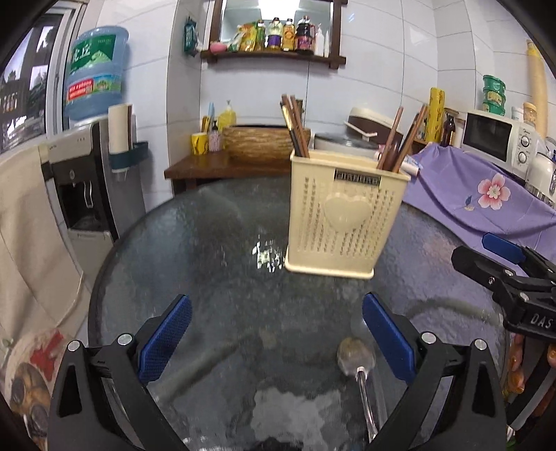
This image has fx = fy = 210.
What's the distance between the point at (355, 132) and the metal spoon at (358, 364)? 975 millimetres
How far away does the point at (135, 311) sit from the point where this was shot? 210 millimetres
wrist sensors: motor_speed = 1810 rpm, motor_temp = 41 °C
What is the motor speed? 1810 rpm
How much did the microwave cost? I can't tell the microwave's price from a photo.
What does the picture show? A robot gripper with blue-tipped fingers is over a dark table holding a spoon and a cream container of utensils, with a water dispenser, a microwave and shelves of kitchen items around it.
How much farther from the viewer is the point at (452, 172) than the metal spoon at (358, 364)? 538 millimetres
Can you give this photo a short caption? A gripper reaches over a dark kitchen table with a spoon and a utensil holder.
